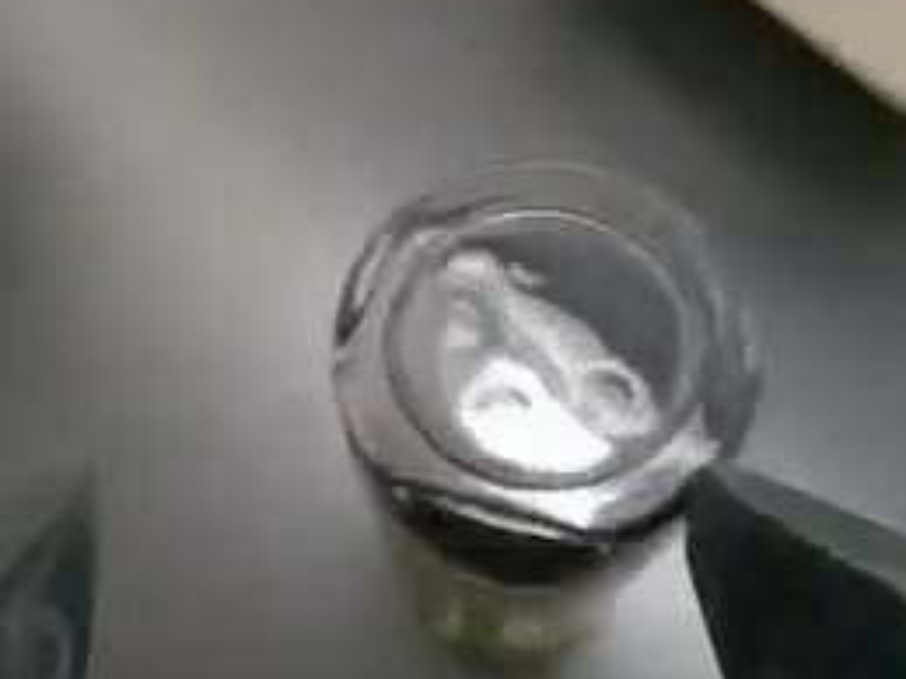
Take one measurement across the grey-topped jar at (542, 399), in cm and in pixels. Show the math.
Real size ≈ 4.1 cm
Opposite edges: (370, 470), (742, 317)
Size in pixels = √((742 − 370)² + (470 − 317)²) = 402 px
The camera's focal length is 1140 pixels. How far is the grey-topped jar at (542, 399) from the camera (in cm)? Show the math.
Depth = focal length × real size / size in pixels = 1140 × 4.1 / 402 = 11.6 cm
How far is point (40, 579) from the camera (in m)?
0.09
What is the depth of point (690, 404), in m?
0.11
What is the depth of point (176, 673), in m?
0.22
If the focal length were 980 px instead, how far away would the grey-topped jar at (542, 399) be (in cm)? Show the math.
Depth = focal length × real size / size in pixels = 980 × 4.1 / 402 = 10.0 cm
